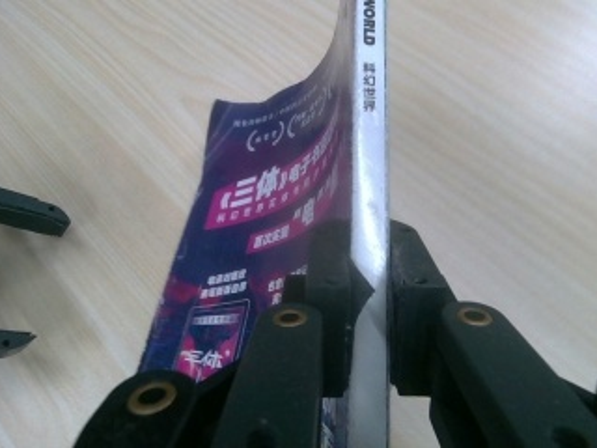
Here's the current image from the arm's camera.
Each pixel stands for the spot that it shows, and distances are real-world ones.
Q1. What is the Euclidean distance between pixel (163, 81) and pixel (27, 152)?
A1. It comes to 103mm.

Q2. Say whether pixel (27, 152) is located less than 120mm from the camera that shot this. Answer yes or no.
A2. no

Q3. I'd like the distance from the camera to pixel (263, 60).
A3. It's roughly 289mm from the lens.

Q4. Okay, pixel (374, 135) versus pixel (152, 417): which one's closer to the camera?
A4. Pixel (152, 417) sits closer.

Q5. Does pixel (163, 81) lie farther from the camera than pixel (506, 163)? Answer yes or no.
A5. yes

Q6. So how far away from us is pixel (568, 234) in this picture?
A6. Looks like 215mm.

